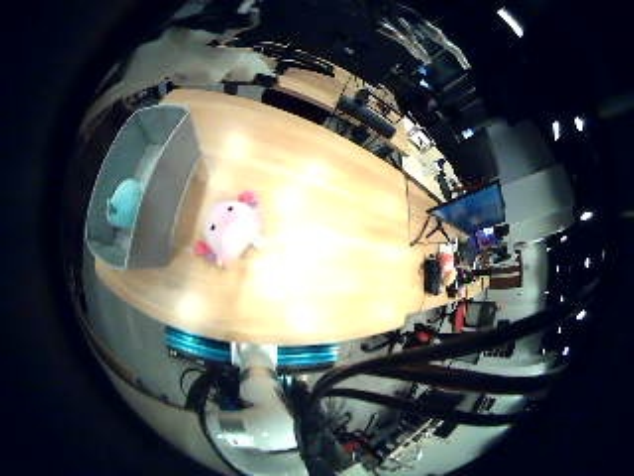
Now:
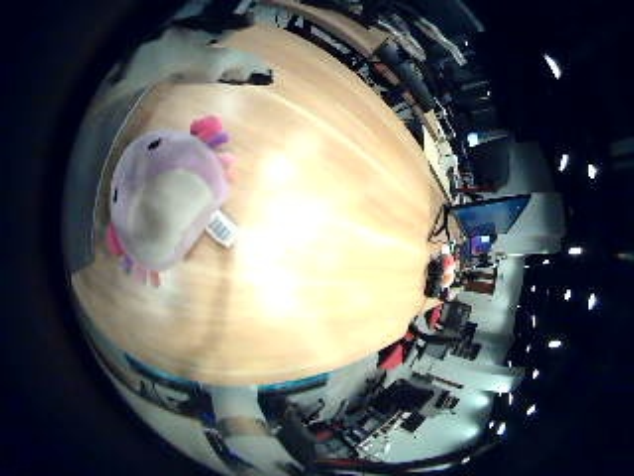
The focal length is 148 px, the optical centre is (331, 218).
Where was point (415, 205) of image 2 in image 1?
[389, 215]
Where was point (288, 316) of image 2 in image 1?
[295, 290]
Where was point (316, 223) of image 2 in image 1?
[307, 236]
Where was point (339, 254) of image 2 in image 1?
[324, 254]
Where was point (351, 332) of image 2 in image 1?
[342, 310]
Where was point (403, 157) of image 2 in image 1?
[372, 182]
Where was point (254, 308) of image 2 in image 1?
[275, 284]
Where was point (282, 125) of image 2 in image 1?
[282, 186]
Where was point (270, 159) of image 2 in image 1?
[278, 205]
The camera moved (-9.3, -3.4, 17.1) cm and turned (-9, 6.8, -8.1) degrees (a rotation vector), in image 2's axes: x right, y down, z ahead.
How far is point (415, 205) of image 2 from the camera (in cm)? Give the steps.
In image 1: (389, 215)
Lens distortion: too large to triangulate
Estimated depth ≈ 43.8 cm
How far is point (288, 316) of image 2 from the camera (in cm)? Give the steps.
In image 1: (295, 290)
Lens distortion: too large to triangulate
Estimated depth ≈ 19.3 cm
